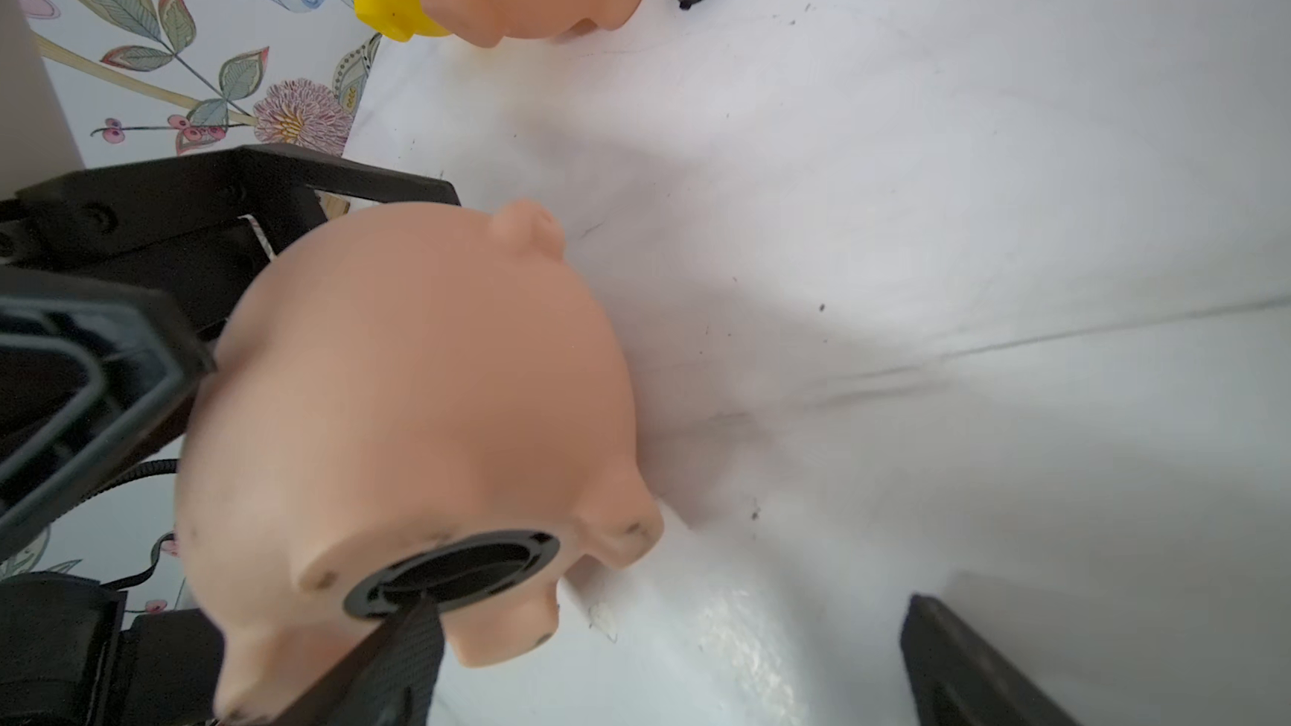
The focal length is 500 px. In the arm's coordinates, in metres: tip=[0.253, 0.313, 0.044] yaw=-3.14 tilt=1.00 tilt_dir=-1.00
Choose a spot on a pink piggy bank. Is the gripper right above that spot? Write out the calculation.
Pink piggy bank: pixel (409, 447)
Going straight down, the gripper lands at: (761, 612)
Gap right in the picture ≈ -0.023 m
Gap up in the picture ≈ 0.029 m
Picture right, in the arm's axes = (cos(yaw), sin(yaw)) = (cos(-3.14), sin(-3.14)) = (-1.000, -0.002)
Picture up, in the arm's axes = (-sin(yaw), cos(yaw)) = (0.002, -1.000)
Move = gap right × picture right + gap up × picture up = -0.023 × (-1.000, -0.002) + 0.029 × (0.002, -1.000) = (0.023, -0.029) m
New position = tip + move = (0.253, 0.313) + (0.023, -0.029) = (0.276, 0.284) m
Length of the move = √(0.023² + (-0.029)²) = 0.037 m
Lined up (within 0.02 m)? 0.037 ≥ 0.02, so no
